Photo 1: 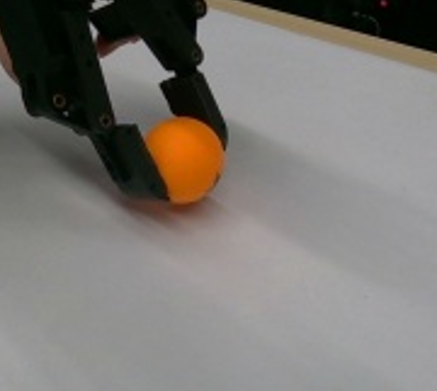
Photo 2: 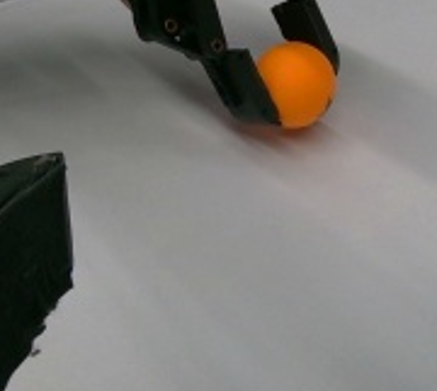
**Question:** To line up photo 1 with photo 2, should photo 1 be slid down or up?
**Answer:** up

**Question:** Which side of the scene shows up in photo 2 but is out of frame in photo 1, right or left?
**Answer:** left

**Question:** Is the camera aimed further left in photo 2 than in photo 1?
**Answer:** yes

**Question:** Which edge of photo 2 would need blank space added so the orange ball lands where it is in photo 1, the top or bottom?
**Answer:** top

